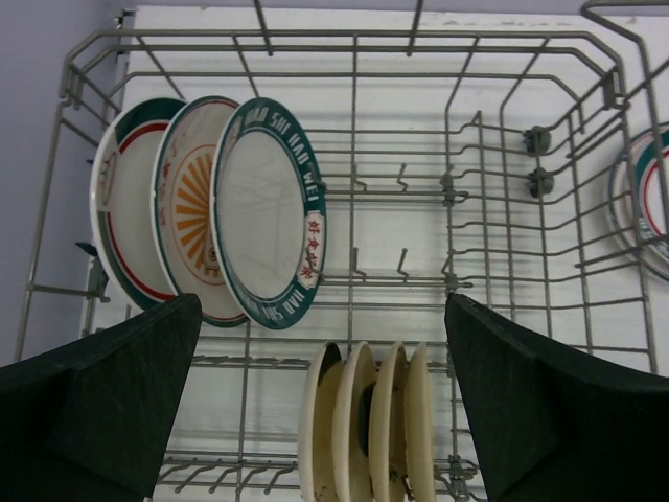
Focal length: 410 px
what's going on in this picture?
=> a gripper is over a wire dish rack with some patterned plates and a few cream-colored dishes standing upright in it.
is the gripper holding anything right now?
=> no, its jaws are open and nothing is gripped between them.
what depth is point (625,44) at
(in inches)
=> 20.1 inches
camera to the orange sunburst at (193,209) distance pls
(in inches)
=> 13.0 inches
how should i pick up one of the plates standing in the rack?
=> gently pinch its rim and lift straight up
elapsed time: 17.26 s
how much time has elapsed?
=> 17.26 s
